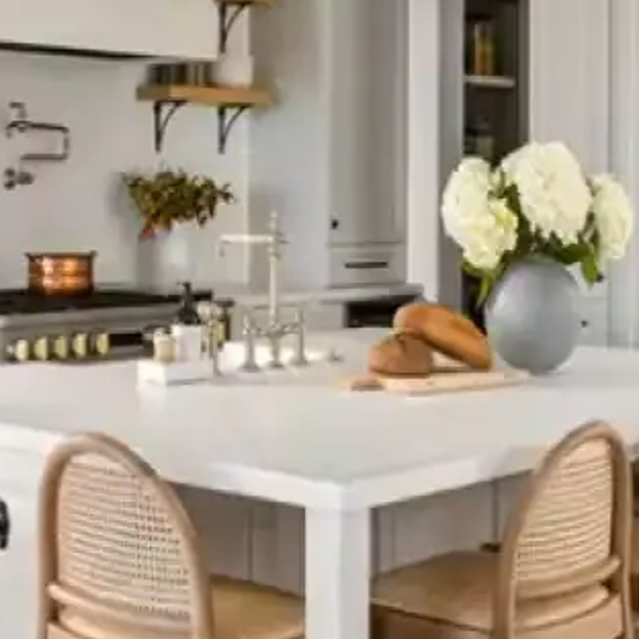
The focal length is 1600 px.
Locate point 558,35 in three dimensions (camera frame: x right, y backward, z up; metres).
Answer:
(0.83, -5.62, 0.99)

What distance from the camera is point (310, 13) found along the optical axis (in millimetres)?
6172

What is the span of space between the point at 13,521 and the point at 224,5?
13.0 feet

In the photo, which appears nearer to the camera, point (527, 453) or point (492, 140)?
point (527, 453)

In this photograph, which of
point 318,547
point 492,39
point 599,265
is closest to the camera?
point 318,547

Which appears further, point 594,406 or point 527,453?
point 594,406

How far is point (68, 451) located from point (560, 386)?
127 cm

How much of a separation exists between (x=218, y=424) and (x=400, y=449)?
0.35 meters

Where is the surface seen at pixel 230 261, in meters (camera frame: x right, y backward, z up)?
(-0.35, -6.33, 0.23)

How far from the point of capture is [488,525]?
345cm

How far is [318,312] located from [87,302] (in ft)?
3.55

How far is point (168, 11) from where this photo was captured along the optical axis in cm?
553

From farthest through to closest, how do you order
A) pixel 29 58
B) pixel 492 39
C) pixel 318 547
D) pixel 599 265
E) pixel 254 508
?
pixel 492 39 → pixel 29 58 → pixel 599 265 → pixel 254 508 → pixel 318 547

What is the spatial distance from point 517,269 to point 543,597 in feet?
3.49

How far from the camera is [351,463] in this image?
2255mm

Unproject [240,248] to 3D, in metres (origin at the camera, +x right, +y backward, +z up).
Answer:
(-0.31, -6.35, 0.28)

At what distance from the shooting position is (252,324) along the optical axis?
11.4 feet

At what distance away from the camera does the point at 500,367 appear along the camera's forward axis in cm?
349

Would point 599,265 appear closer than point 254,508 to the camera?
No

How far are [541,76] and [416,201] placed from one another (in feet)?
3.55

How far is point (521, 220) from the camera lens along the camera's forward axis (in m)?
3.35

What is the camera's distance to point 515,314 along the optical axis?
3.35m

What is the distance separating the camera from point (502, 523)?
3.49 m
